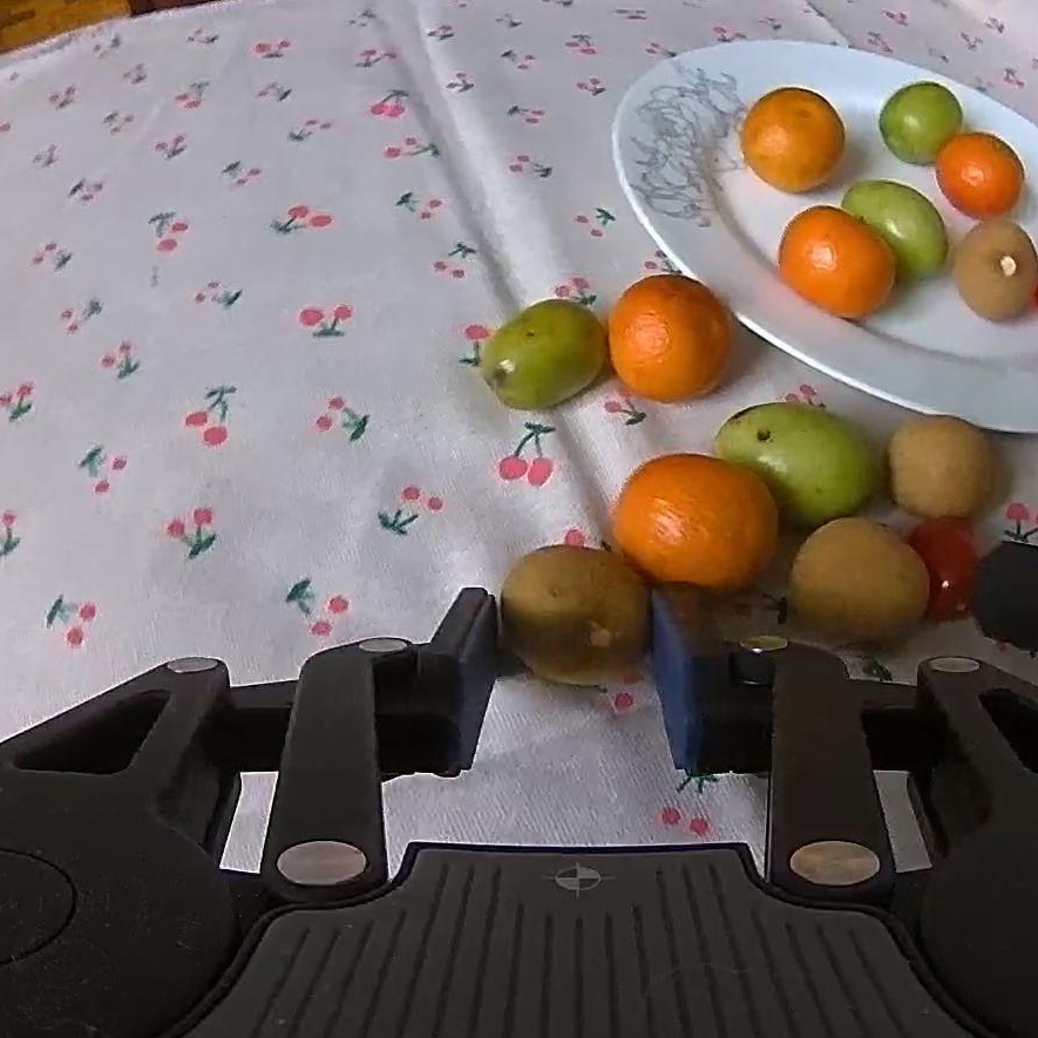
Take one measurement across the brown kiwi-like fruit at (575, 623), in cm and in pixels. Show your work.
True size ≈ 2.6 cm
Endpoints: (575, 547), (575, 686)
Size in the image = 686 − 547 = 139 px
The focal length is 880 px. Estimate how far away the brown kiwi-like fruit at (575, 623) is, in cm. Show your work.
Distance from the camera = focal length × true size / size in the image = 880 × 2.6 / 139 = 16.5 cm
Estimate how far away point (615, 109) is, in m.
0.31
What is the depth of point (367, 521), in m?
0.19
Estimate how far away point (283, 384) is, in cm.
20.8
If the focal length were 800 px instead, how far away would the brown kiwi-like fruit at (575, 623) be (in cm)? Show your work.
Distance from the camera = focal length × true size / size in the image = 800 × 2.6 / 139 = 15.0 cm
